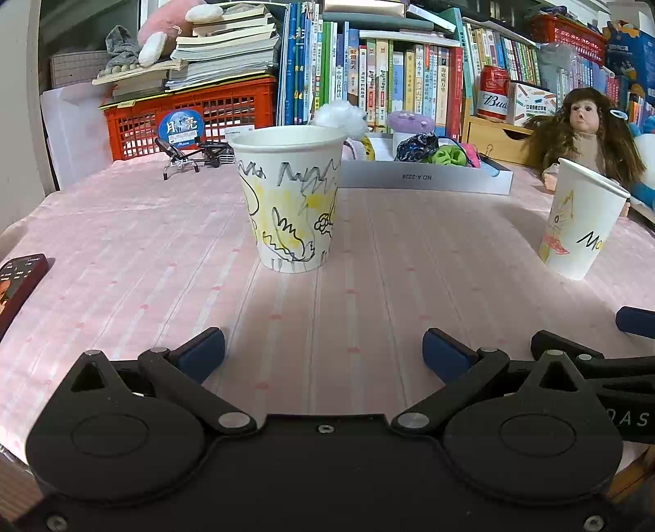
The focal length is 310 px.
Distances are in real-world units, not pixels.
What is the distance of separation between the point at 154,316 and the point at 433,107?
603 mm

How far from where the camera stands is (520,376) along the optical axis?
7.6cm

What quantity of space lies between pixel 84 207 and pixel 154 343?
325mm

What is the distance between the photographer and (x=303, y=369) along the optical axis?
0.142 metres

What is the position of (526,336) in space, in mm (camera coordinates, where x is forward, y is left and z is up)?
(154, -124, -48)

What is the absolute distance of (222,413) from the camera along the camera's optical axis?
0.061 metres

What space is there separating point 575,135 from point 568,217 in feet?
1.236

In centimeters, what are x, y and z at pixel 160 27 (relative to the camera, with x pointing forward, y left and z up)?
(39.4, 31.6, 44.2)

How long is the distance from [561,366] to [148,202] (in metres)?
0.401

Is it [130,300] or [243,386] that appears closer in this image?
[243,386]

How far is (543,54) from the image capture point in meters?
0.439

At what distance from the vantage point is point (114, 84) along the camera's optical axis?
18.21 inches

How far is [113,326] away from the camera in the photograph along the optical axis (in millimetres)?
156

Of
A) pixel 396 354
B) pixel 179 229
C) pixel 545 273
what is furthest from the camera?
pixel 179 229

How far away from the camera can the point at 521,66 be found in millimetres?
485

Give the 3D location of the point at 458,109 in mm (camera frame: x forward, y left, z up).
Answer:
(509, -260, 290)

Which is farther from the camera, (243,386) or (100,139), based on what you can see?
(100,139)

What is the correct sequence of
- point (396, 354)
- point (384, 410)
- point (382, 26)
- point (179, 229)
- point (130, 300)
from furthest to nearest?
point (382, 26) > point (179, 229) > point (130, 300) > point (396, 354) > point (384, 410)

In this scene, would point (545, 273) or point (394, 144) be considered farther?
point (394, 144)

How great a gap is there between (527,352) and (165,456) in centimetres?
17.9

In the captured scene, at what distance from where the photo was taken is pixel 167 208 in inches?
12.19

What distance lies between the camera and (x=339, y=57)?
488mm

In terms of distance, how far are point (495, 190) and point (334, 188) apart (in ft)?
0.924
